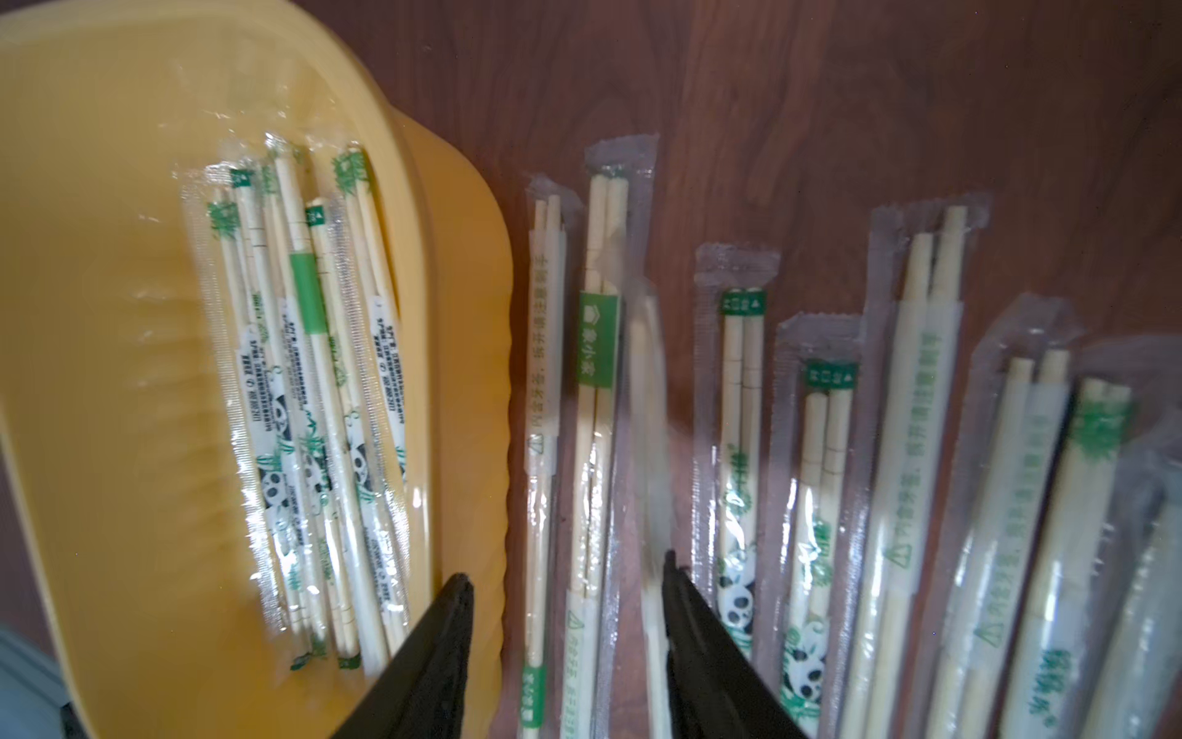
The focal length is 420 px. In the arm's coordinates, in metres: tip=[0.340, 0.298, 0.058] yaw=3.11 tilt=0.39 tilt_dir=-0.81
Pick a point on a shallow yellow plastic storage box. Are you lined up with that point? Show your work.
Shallow yellow plastic storage box: at (125, 80)
Going straight down, the gripper lands at: (615, 507)
Gap right in the image ≈ -0.134 m
Gap up in the image ≈ 0.118 m
Image right, in the arm's axes = (cos(yaw), sin(yaw)) = (cos(3.11), sin(3.11)) = (-1.000, 0.032)
Image up, in the arm's axes = (-sin(yaw), cos(yaw)) = (-0.032, -1.000)
Move = gap right × image right + gap up × image up = -0.134 × (-1.000, 0.032) + 0.118 × (-0.032, -1.000) = (0.130, -0.122) m
New position = tip + move = (0.340, 0.298) + (0.130, -0.122) = (0.470, 0.176) m
Distance to move = √(0.130² + (-0.122)²) = 0.178 m
Lined up (within 0.02 m)? 0.178 ≥ 0.02, so no
